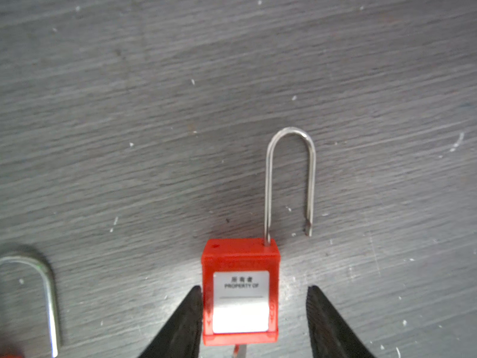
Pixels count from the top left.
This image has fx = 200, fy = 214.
Input: Does the ray from the fingers go within 1 cm of the long steel shackle at pixel (269, 197)? True or false?
Output: false
Input: Along the gripper's pointing direction, how far is the fingertip plane from the long steel shackle at pixel (269, 197), in centimetres? Leave out the unit.
Output: 3.8
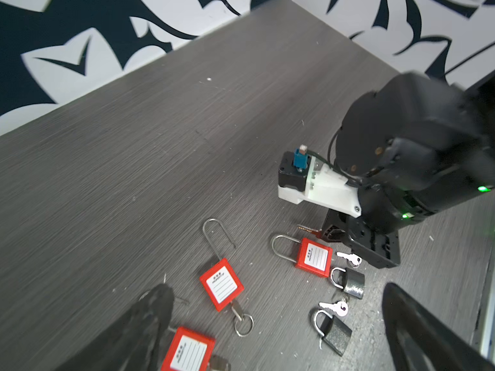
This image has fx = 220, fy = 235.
Input: Along the gripper's pointing direction, how far is the fingertip plane from the open red padlock at pixel (221, 285), in centimetres? Leave out the unit.
Output: 12.4
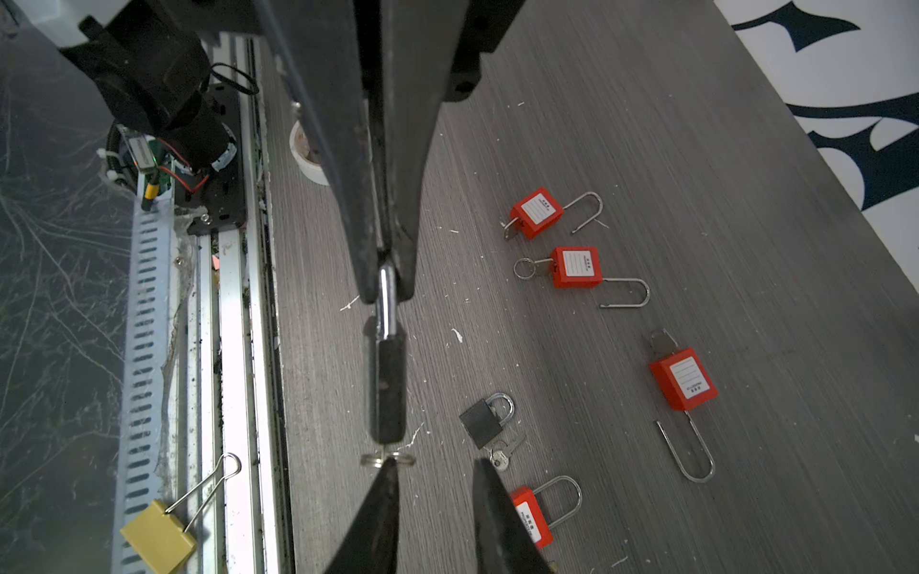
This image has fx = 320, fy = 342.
Input: Along the gripper's pointing direction, how far is the fingertip plane from the black padlock at pixel (390, 387), in centimetres? Leave out the unit.
Output: 0.5
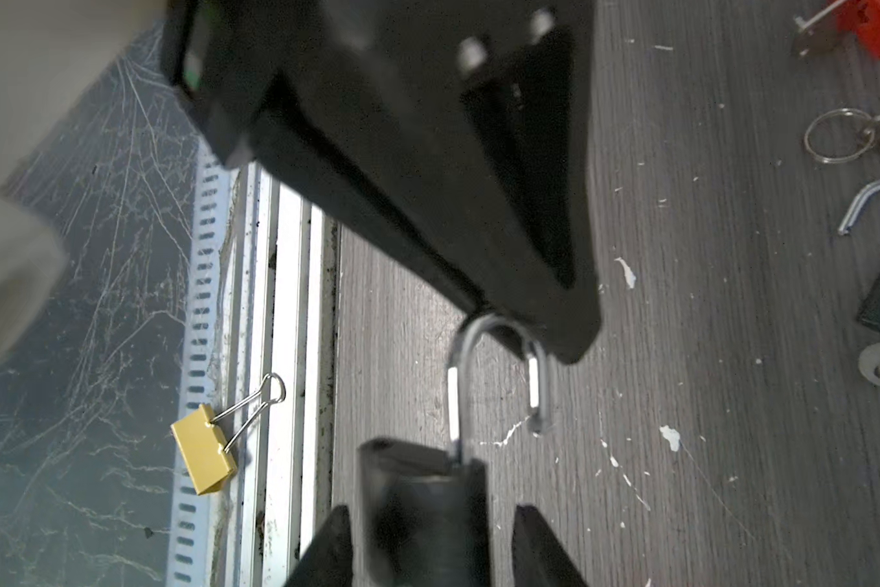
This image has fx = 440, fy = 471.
Input: Along the gripper's pointing direction, how far is the fingertip plane from the yellow binder clip at pixel (205, 450), in centimetres? Leave out the unit.
Output: 15.2
